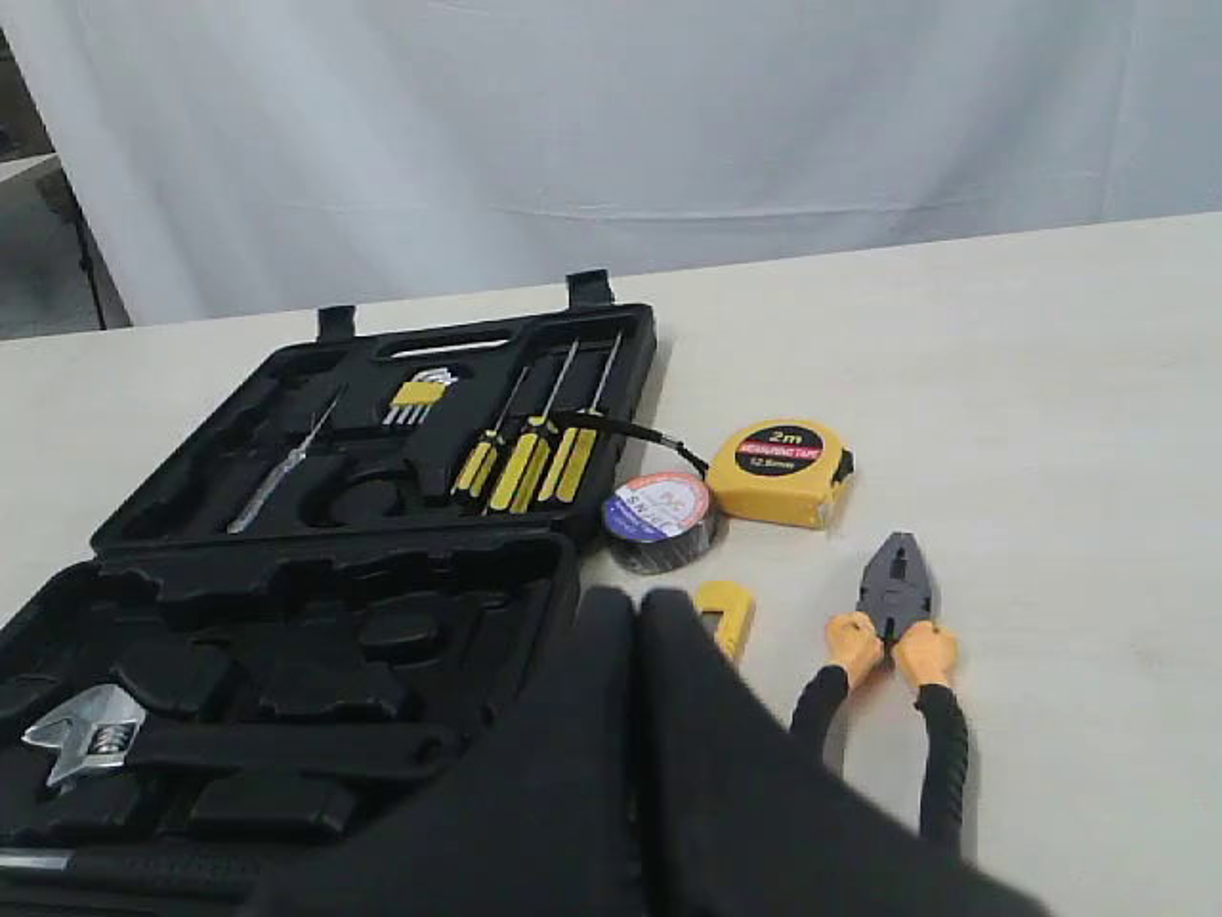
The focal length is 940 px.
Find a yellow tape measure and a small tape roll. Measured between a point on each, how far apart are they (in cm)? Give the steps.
Yellow tape measure: at (783, 469), depth ≈ 43.0 cm
Small tape roll: at (659, 520), depth ≈ 42.4 cm
Gap across the image ≈ 6.1 cm
Depth gap = 43.0 - 42.4 = 0.6 cm
Straight-line distance = sqrt(gap across the image^2 + depth gap^2) = sqrt(6.1^2 + 0.6^2) = 6.1 cm
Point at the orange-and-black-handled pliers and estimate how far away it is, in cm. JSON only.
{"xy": [888, 621], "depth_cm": 35.6}
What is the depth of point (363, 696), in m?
0.357
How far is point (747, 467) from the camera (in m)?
0.439
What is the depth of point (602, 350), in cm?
57.6
